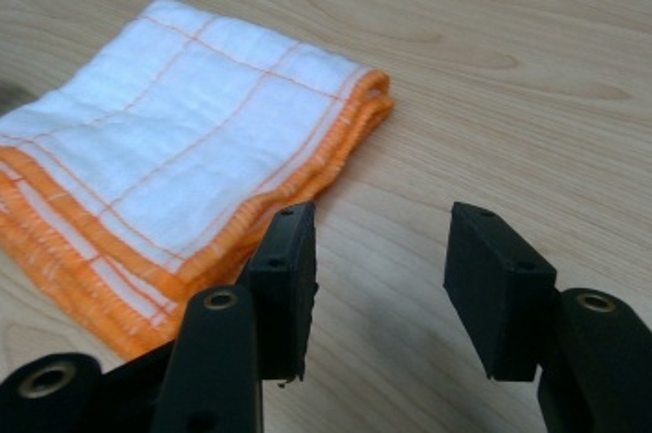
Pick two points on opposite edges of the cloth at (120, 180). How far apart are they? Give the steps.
True size ≈ 14.1 cm
Edges: (26, 270), (278, 33)
Size in the image = sqrt((278 - 26)^2 + (270 - 33)^2) = 346 px
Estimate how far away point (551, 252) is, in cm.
14.0
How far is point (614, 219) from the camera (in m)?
0.145
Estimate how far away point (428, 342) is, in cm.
12.7
